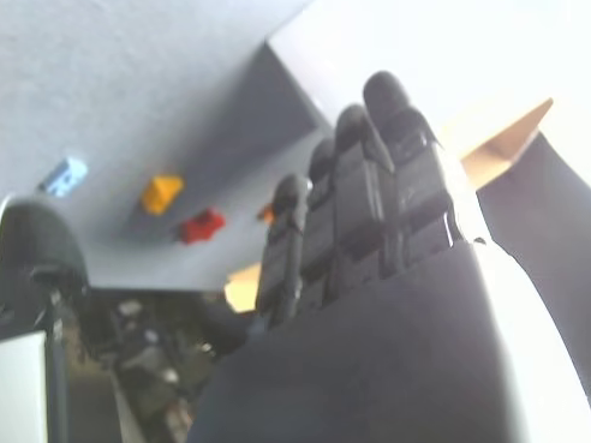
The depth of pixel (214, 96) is 34 centimeters.
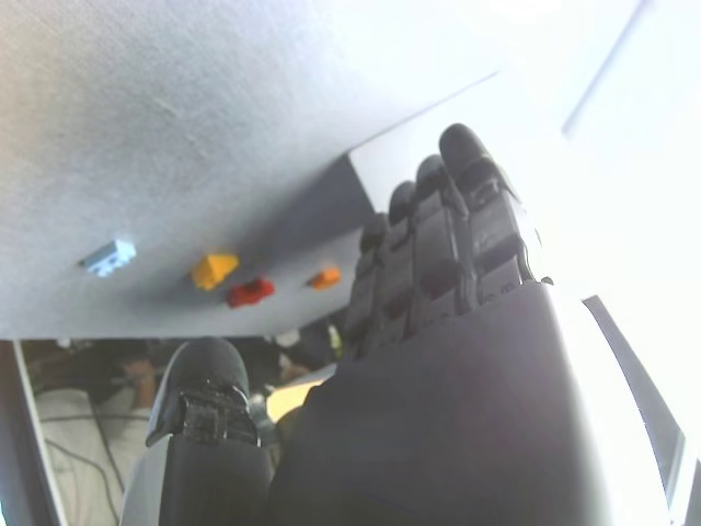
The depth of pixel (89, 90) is 15 centimeters.
